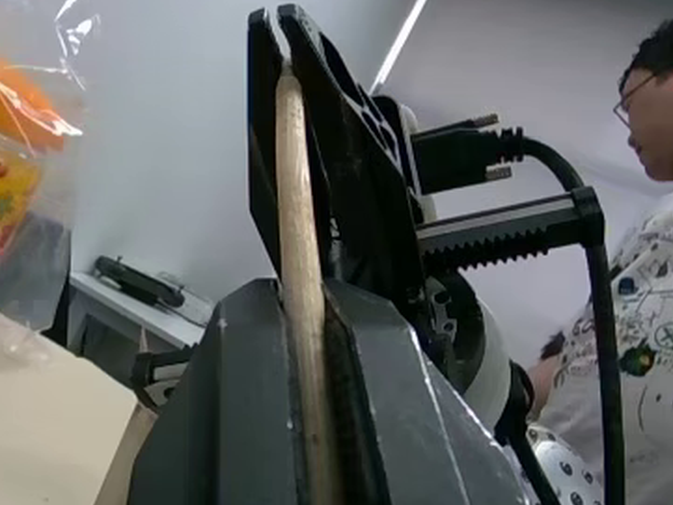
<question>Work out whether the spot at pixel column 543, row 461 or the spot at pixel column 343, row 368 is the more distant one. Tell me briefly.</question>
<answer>The farther one is the spot at pixel column 543, row 461.</answer>
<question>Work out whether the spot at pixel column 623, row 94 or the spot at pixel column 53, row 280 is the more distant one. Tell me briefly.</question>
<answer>The farther one is the spot at pixel column 623, row 94.</answer>
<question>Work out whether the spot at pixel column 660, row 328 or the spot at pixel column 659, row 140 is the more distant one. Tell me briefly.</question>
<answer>The farther one is the spot at pixel column 659, row 140.</answer>
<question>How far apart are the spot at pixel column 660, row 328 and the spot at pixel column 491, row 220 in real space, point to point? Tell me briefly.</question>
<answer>0.859 m</answer>
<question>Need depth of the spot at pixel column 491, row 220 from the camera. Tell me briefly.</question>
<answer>About 0.191 m.</answer>
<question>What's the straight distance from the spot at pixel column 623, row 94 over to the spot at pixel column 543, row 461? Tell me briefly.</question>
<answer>About 0.997 m, straight-line.</answer>
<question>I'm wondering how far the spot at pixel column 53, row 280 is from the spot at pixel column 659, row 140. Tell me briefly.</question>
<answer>0.888 m or so.</answer>
